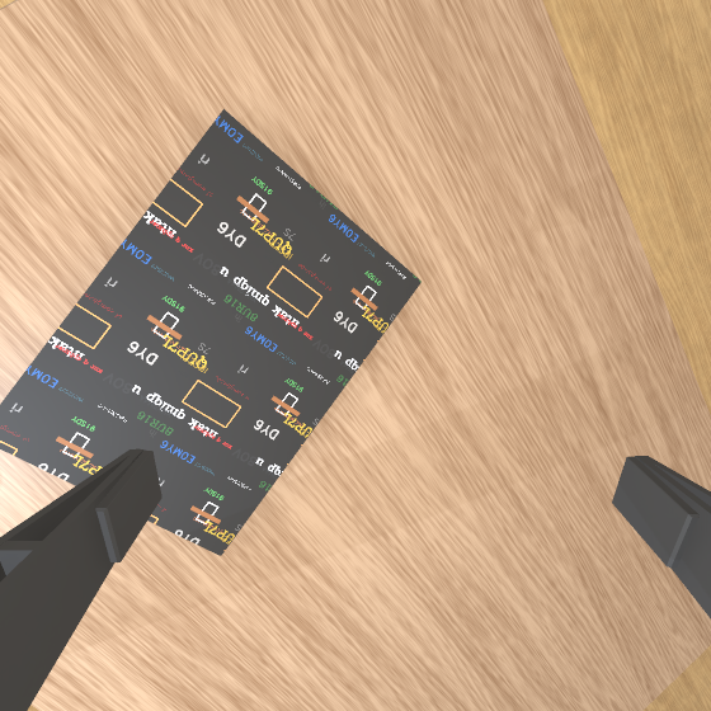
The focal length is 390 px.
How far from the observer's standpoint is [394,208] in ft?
0.91

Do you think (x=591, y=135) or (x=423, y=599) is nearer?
(x=591, y=135)

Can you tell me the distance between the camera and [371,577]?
0.32 metres

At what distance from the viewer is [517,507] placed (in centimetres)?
34.6

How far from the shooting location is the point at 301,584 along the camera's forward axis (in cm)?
30.5

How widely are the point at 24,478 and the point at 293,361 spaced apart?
0.595 ft

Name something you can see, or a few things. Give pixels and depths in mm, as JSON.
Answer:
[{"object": "book", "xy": [210, 338], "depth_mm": 245}]

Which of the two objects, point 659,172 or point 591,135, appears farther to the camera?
point 659,172

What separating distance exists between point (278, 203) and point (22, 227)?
5.75 inches

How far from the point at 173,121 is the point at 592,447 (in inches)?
16.21

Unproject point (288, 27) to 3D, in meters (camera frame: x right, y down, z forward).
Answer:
(-0.041, -0.203, 0.244)

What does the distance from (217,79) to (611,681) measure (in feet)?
2.11

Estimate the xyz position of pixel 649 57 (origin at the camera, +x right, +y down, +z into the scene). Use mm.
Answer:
(997, -1010, 1337)

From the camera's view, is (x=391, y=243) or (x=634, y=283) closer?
(x=391, y=243)

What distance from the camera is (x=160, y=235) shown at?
0.23 meters

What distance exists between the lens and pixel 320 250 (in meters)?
0.25

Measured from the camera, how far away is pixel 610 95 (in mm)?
1322

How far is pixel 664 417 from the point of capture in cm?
37.4
